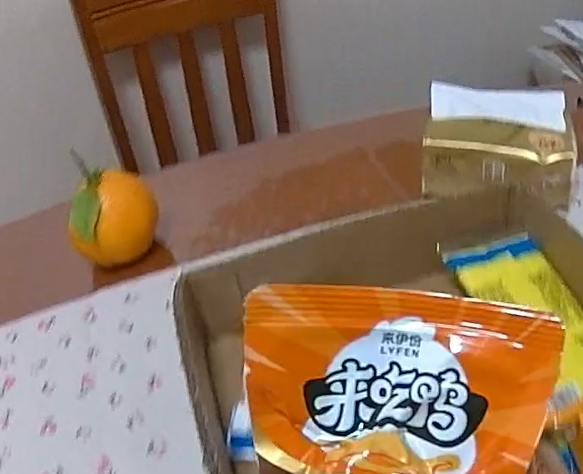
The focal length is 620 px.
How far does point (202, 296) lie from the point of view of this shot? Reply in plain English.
From the viewpoint of this photo, point (202, 296) is 39.9cm away.
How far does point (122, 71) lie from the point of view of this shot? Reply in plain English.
From the viewpoint of this photo, point (122, 71) is 116.0cm away.
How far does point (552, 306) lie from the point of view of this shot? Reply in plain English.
From the viewpoint of this photo, point (552, 306) is 36.7cm away.
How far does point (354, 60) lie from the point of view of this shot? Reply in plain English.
From the viewpoint of this photo, point (354, 60) is 133.0cm away.
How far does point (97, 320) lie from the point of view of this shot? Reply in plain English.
From the viewpoint of this photo, point (97, 320) is 47.3cm away.
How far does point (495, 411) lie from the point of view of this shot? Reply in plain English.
From the viewpoint of this photo, point (495, 411) is 13.3cm away.
